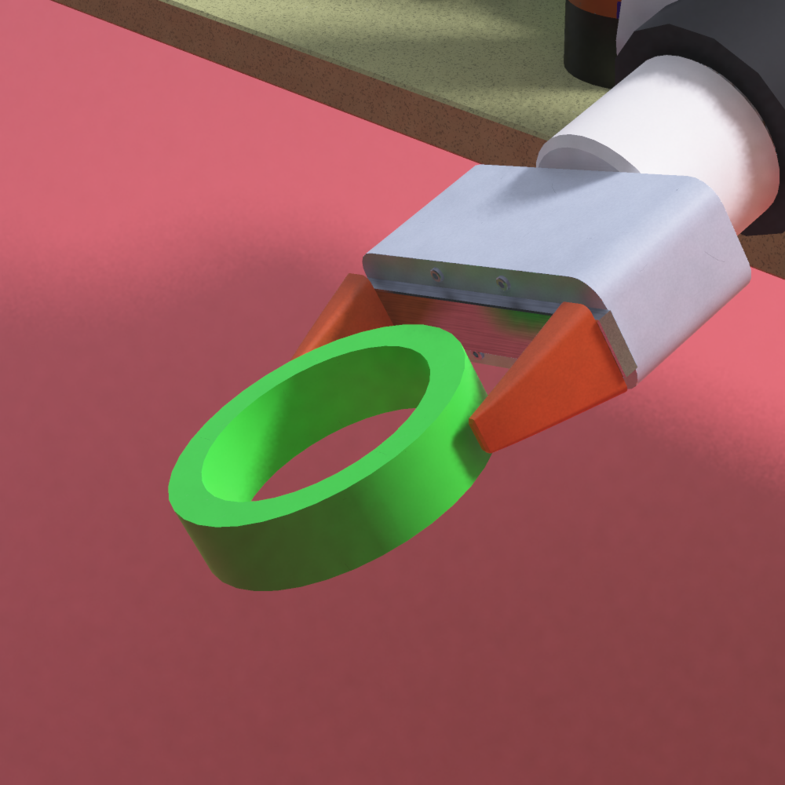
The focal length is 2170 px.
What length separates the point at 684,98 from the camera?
0.69 metres

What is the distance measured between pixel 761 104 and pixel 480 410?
0.15 metres

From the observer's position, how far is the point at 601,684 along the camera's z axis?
5.987 ft

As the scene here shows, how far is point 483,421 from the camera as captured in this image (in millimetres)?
614

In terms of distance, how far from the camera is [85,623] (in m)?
1.91

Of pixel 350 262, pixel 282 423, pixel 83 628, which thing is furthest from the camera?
pixel 350 262

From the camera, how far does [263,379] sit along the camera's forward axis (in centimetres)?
68.6

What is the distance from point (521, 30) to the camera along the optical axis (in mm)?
1256

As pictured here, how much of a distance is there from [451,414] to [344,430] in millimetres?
1596

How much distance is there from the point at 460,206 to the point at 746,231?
0.340 ft

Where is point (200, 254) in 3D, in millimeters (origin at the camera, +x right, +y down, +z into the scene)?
(-229, -165, 2587)

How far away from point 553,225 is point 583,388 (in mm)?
64

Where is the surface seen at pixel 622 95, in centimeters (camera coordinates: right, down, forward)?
(7.4, -9.5, 69.5)

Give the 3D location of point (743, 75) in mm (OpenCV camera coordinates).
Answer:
(112, -101, 689)

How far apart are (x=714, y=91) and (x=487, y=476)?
1448 millimetres

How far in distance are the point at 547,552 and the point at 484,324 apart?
1351 millimetres

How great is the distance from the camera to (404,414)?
2239 millimetres

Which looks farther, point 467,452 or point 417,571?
point 417,571

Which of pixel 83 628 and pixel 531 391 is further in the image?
pixel 83 628

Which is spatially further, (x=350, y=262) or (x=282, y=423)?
(x=350, y=262)

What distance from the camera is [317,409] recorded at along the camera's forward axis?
0.69 m

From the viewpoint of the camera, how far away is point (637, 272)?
24.77 inches

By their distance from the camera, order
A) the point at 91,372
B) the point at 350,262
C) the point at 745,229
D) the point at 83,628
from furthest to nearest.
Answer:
the point at 350,262 > the point at 91,372 > the point at 83,628 > the point at 745,229
